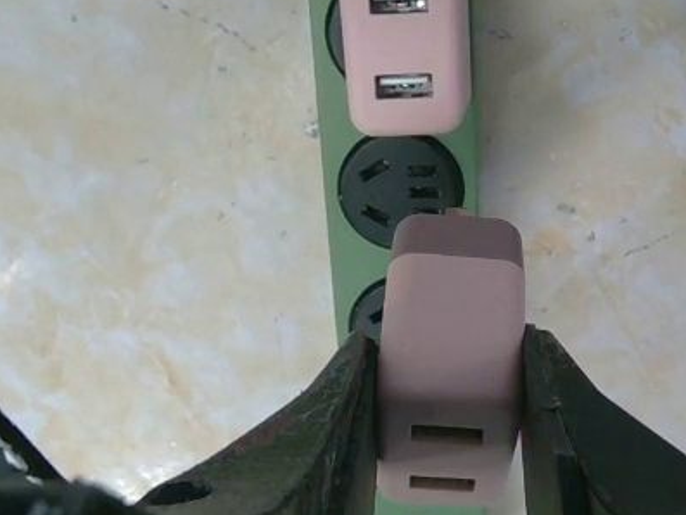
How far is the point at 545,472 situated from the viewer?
0.286 ft

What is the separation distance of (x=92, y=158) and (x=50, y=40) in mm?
39

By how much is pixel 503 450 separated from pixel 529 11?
145mm

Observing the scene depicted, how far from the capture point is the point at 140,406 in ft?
0.98

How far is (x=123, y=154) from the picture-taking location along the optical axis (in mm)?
265

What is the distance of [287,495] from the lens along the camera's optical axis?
0.07 metres

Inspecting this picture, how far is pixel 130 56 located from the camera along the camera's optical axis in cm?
25.2

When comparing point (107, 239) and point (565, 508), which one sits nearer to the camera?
point (565, 508)

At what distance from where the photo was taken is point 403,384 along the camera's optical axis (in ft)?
0.43

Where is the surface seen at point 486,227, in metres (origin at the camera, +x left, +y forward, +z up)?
(-0.028, 0.143, 0.006)

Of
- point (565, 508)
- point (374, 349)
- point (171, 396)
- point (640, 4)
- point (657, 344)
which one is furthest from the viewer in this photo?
point (171, 396)

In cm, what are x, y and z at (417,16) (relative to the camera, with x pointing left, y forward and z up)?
(-1.6, 15.7, 5.1)

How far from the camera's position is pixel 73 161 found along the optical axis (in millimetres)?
269

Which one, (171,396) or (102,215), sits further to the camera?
(171,396)

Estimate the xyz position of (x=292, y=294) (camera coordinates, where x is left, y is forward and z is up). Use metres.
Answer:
(0.016, 0.271, -0.013)

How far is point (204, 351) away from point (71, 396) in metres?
0.06

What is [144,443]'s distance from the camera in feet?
1.00

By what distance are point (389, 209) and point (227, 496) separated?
6.09 inches

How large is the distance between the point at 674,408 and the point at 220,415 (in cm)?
16.9

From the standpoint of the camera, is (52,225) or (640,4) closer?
(640,4)

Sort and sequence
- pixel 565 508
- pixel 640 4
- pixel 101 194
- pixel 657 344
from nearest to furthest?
pixel 565 508 → pixel 640 4 → pixel 657 344 → pixel 101 194

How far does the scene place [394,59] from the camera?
16.0cm

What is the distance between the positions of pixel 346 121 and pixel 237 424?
133mm
